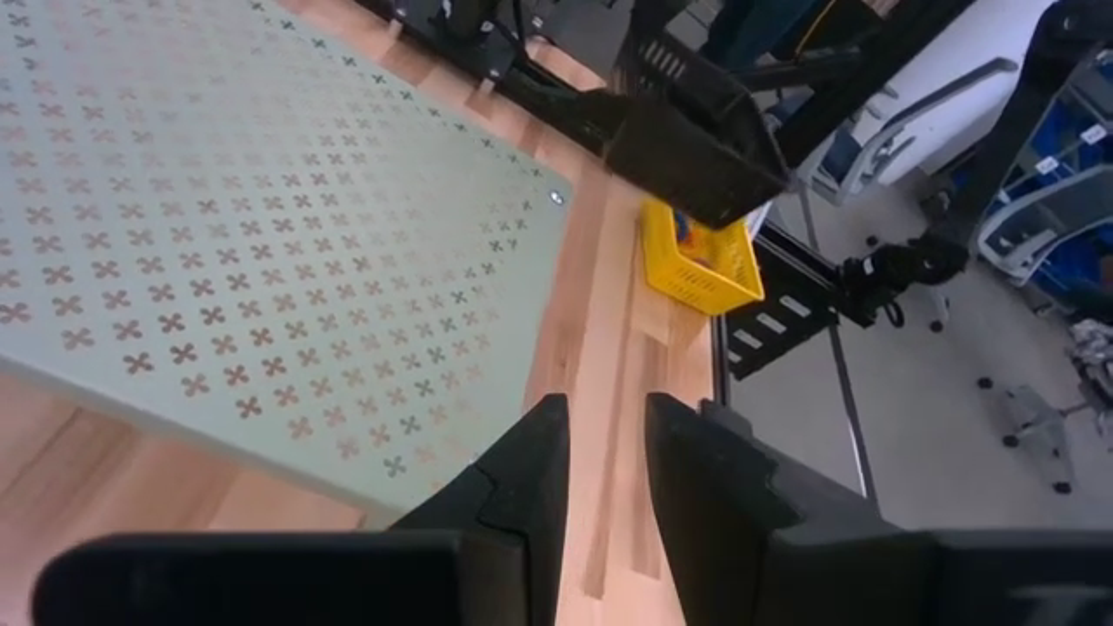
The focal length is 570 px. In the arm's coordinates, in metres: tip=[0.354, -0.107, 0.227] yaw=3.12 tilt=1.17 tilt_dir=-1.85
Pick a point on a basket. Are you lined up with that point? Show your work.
Basket: pixel (696, 141)
Going straight down, the gripper lands at: (427, 569)
Offset right in the image ~ 0.092 m
Offset up in the image ~ 0.224 m
Image right, in the arm's axes = (cos(yaw), sin(yaw)) = (cos(3.12), sin(3.12)) = (-1.000, 0.022)
Image up, in the arm's axes = (-sin(yaw), cos(yaw)) = (-0.022, -1.000)
Move = offset right * image right + offset up * image up = 0.092 * (-1.000, 0.022) + 0.224 * (-0.022, -1.000) = (-0.097, -0.222) m
Target = tip + move = (0.354, -0.107) + (-0.097, -0.222) = (0.257, -0.329) m
Length of the move = sqrt((-0.097)**2 + (-0.222)**2) = 0.242 m
Lined up (within 0.02 m)? 0.242 >= 0.02, so no
